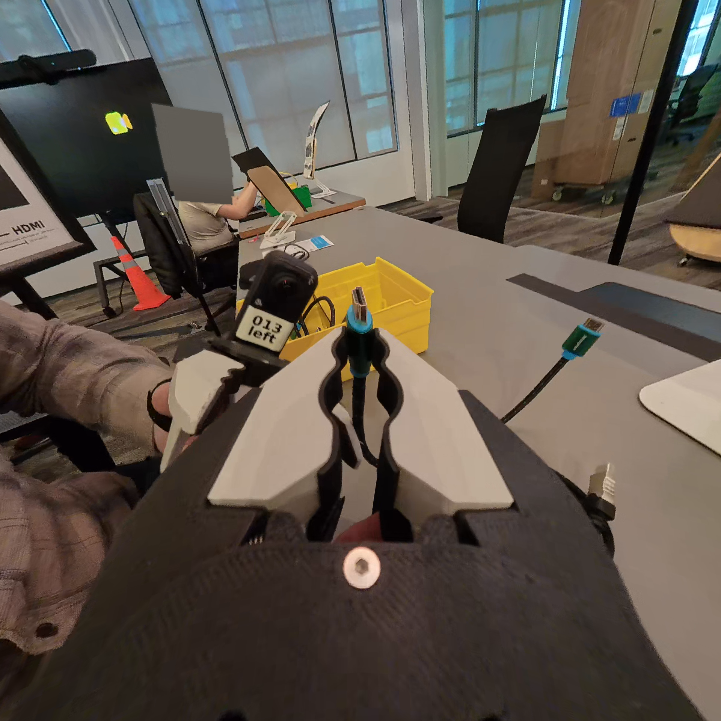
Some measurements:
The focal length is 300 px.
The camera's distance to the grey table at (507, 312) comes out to 53.6 centimetres.
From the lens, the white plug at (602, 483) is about 24.3 centimetres away.
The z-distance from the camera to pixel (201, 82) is 371.3 centimetres.
